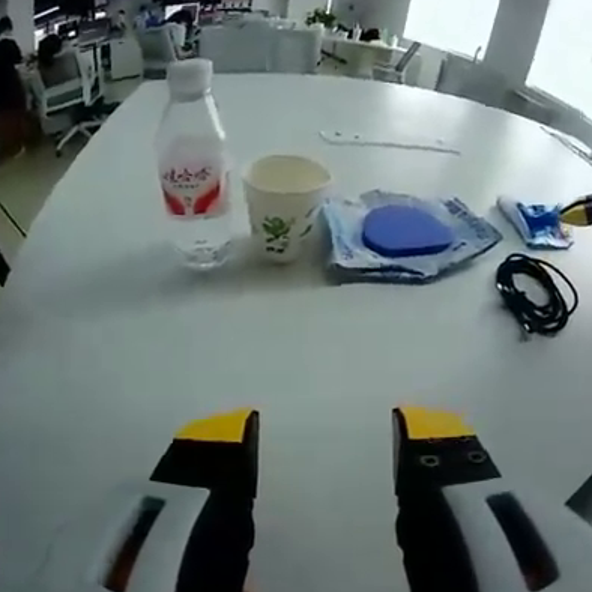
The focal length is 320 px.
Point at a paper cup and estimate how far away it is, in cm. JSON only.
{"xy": [284, 226], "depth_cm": 26.1}
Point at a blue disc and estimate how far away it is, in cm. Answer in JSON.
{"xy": [398, 230], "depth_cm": 33.5}
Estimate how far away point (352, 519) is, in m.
0.150
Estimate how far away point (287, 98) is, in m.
0.682
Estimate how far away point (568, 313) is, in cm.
28.2
